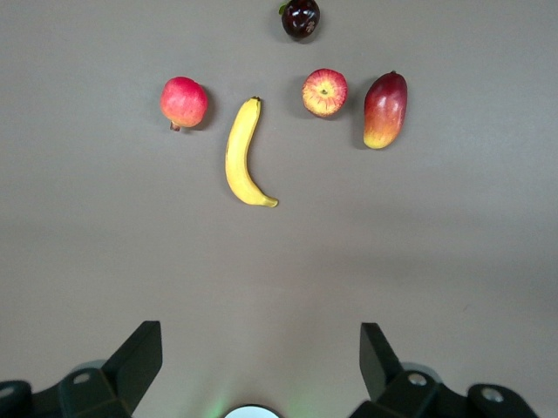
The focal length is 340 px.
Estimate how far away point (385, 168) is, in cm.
60.2
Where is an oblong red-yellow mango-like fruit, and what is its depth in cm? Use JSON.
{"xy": [384, 111], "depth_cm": 53.1}
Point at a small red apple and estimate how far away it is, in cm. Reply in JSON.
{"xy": [323, 92], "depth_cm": 52.4}
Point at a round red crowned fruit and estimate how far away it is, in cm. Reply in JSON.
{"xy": [184, 101], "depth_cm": 53.5}
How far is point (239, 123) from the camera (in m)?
0.565
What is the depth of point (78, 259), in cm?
66.0
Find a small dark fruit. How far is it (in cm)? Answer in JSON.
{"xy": [300, 17], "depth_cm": 52.2}
